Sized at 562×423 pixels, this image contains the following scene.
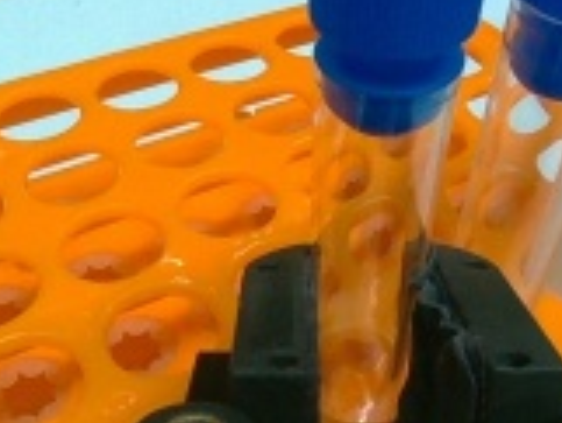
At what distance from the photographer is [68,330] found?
11.9 cm

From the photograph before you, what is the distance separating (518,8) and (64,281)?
8.3 cm

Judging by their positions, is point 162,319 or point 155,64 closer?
point 162,319

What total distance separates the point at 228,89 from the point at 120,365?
76 millimetres

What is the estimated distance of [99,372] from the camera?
0.113m

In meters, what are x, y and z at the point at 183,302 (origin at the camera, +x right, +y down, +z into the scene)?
(-0.016, 0.015, 0.125)

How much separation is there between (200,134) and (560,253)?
0.078 meters

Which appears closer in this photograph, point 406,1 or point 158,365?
point 406,1

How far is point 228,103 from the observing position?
0.167m

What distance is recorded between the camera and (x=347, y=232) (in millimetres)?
77

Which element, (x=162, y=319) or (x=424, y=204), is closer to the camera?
(x=424, y=204)

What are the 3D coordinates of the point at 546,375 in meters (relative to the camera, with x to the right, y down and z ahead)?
(0.025, 0.015, 0.068)

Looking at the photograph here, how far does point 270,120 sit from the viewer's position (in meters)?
0.166

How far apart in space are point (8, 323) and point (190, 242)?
3.4cm

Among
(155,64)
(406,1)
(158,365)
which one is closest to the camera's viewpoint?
(406,1)

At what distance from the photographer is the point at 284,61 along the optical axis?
180mm

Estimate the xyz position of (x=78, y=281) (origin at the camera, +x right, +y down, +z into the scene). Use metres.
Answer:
(-0.034, 0.012, 0.127)

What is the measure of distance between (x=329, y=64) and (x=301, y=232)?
73 millimetres

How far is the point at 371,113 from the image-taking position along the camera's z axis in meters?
0.067

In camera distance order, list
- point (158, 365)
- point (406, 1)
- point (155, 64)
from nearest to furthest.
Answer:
point (406, 1) < point (158, 365) < point (155, 64)

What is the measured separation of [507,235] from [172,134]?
0.284 ft

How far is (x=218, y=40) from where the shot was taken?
0.614 ft

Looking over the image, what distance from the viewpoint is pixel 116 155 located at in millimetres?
154
